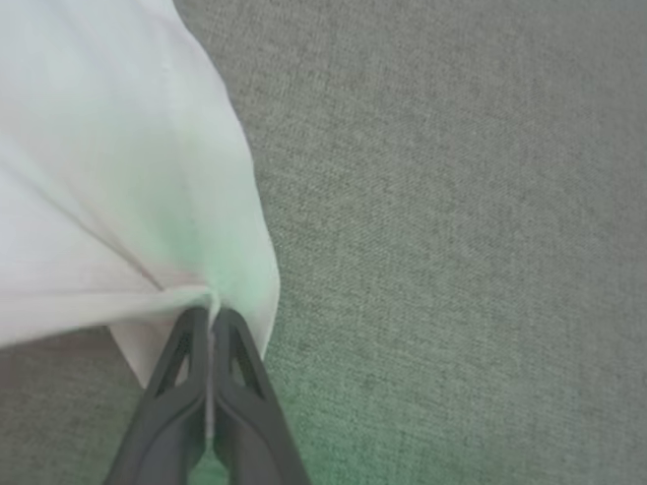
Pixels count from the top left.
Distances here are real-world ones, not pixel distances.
Input: What's the distance between the spot at pixel (335,465) and the spot at pixel (642,462)?
Output: 10.5 centimetres
Input: How far is the spot at pixel (339,219) from me, looking through this camera?
Output: 14.2 centimetres
Input: Looking at this photo, what's the depth of the spot at pixel (642,462)?
Output: 16.5 centimetres
Input: The spot at pixel (630,230) is it farther from camera than the spot at pixel (335,465)?
Output: yes
Input: Estimate depth: the spot at pixel (553,189).
Output: 19.0 centimetres
Input: Seen from the camera, which is farther off, the spot at pixel (126,374) or the spot at pixel (355,116)?
Output: the spot at pixel (355,116)
